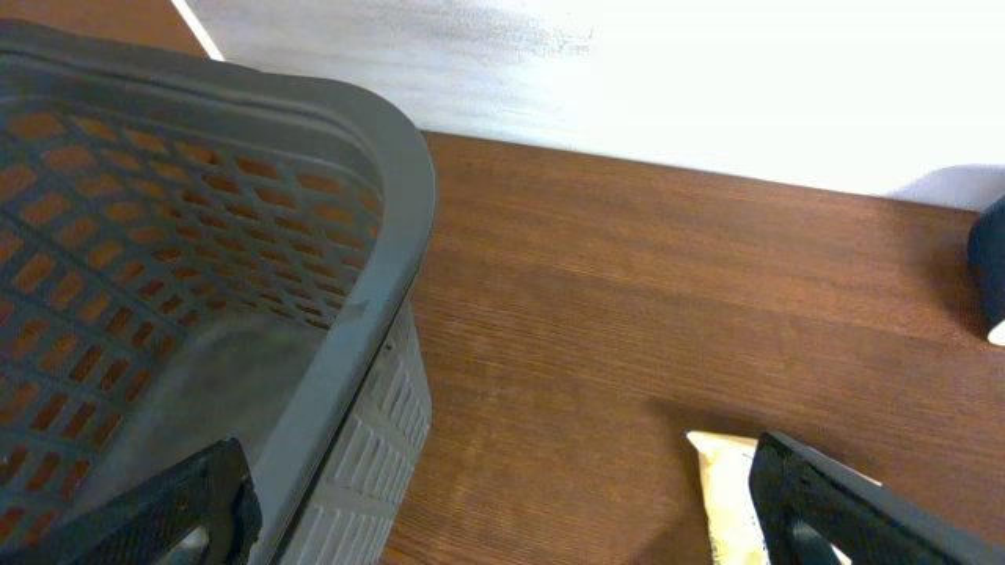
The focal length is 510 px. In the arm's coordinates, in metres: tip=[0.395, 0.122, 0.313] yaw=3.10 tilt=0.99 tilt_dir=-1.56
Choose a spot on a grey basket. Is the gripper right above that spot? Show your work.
Grey basket: at (217, 187)
Going straight down, the gripper lands at: (534, 550)
Error right in the picture: about -0.172 m
Error up in the picture: about 0.174 m
Picture right, in the arm's axes = (cos(yaw), sin(yaw)) = (cos(3.10), sin(3.10)) = (-0.999, 0.042)
Picture up, in the arm's axes = (-sin(yaw), cos(yaw)) = (-0.042, -0.999)
Move = error right * picture right + error up * picture up = -0.172 * (-0.999, 0.042) + 0.174 * (-0.042, -0.999) = (0.165, -0.181) m
Goal = tip + move = (0.395, 0.122) + (0.165, -0.181) = (0.560, -0.059) m
Length of the move = sqrt(0.165^2 + (-0.181)^2) = 0.245 m
Lined up (within 0.02 m)? 0.245 >= 0.02, so no
